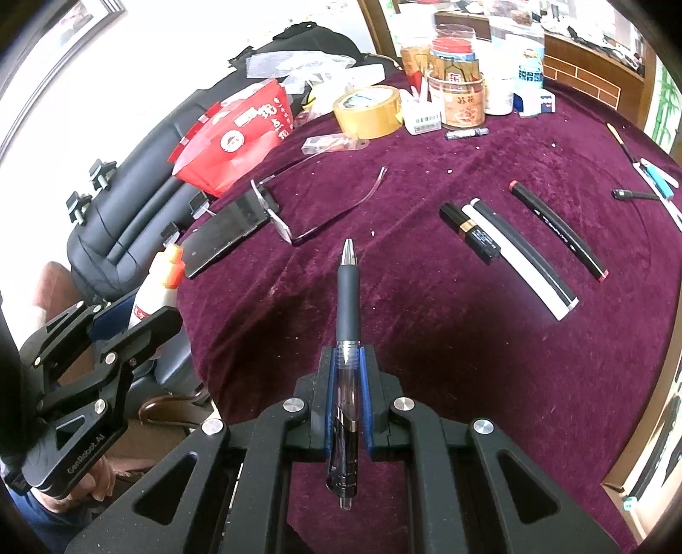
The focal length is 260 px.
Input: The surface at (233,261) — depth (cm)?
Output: 31.5
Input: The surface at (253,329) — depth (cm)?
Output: 25.4
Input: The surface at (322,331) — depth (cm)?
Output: 23.3
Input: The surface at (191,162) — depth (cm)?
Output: 68.4
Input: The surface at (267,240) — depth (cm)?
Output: 31.3
